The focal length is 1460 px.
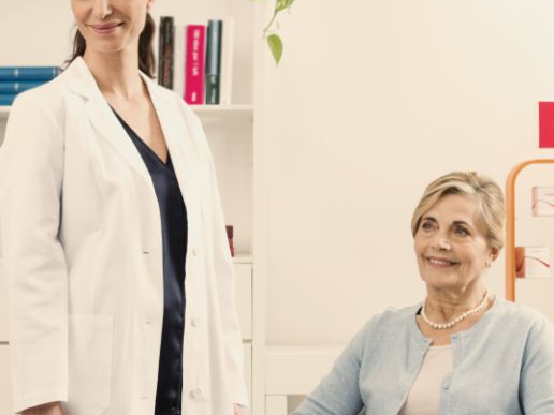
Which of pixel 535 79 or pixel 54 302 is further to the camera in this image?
pixel 535 79

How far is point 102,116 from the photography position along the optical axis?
265 centimetres

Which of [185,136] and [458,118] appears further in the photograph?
[458,118]

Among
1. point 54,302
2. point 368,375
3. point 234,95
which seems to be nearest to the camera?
point 54,302

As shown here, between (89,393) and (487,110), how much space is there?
1.87m

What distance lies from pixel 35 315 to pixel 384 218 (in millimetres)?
1695

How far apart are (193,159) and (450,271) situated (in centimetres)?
63

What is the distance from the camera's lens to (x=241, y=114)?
3915mm

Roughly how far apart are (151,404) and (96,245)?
30 cm

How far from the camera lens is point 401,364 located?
305 centimetres

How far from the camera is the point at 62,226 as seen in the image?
2629 mm

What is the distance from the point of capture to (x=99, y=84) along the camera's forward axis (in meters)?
2.73

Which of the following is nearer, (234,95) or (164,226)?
(164,226)

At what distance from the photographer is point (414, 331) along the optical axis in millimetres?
3083

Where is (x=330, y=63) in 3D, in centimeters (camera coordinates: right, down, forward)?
(15, -40, 407)

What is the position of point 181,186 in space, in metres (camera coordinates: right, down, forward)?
(-0.18, -0.04, 2.69)

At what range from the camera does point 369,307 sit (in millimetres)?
4050

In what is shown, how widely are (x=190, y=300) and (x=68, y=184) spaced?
1.00 ft

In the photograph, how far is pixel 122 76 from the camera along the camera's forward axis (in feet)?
8.95

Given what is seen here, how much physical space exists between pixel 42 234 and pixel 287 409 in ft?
4.70

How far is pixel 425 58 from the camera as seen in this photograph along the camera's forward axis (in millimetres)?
4075

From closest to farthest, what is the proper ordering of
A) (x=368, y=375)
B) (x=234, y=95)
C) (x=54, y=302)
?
(x=54, y=302) < (x=368, y=375) < (x=234, y=95)

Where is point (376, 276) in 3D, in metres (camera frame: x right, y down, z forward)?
(0.28, 0.19, 4.05)
